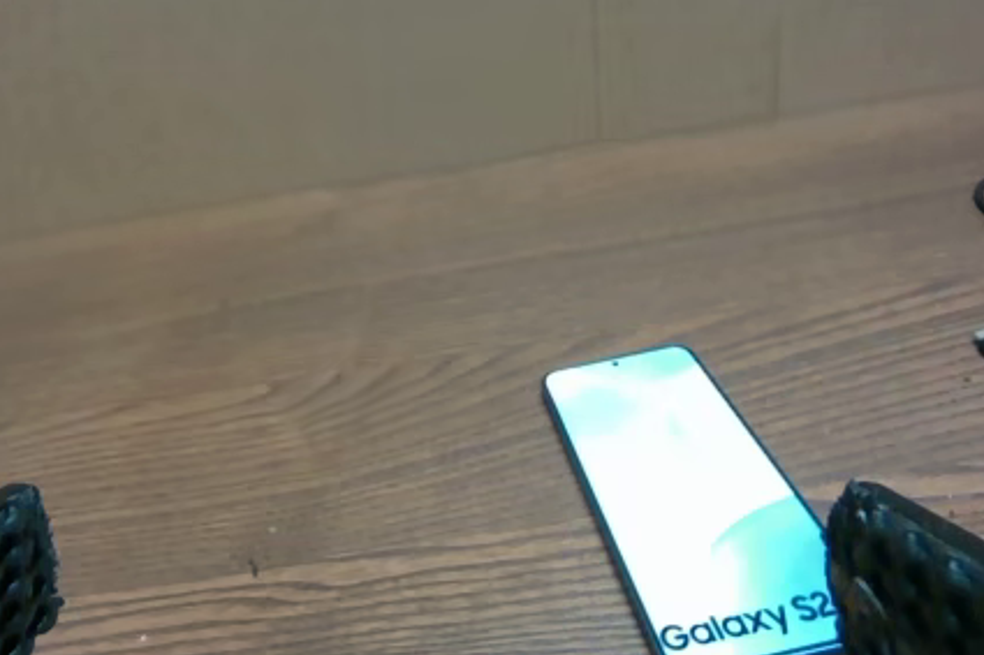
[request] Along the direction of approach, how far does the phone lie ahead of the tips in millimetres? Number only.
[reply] 136
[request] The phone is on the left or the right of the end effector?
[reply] right
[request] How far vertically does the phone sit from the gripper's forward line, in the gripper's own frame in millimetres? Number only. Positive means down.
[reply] 140
